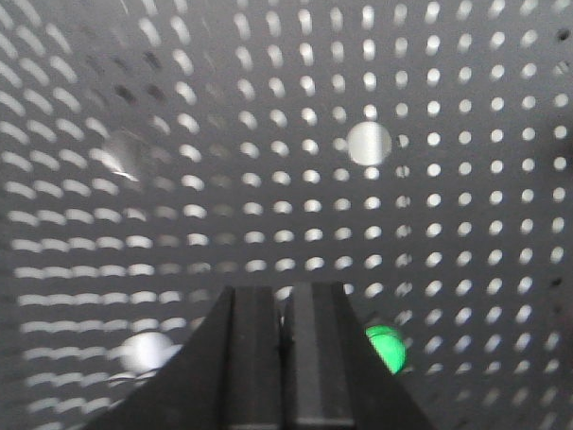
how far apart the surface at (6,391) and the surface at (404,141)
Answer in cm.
Around 26.0 centimetres, point to point.
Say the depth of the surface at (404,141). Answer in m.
I'd estimate 0.237 metres.
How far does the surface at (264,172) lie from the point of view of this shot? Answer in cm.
Roughly 24.2 centimetres from the viewpoint.
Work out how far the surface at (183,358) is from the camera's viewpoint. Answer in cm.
Depth: 8.1 centimetres.
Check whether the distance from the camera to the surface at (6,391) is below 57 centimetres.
Yep.
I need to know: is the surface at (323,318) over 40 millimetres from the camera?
Yep.
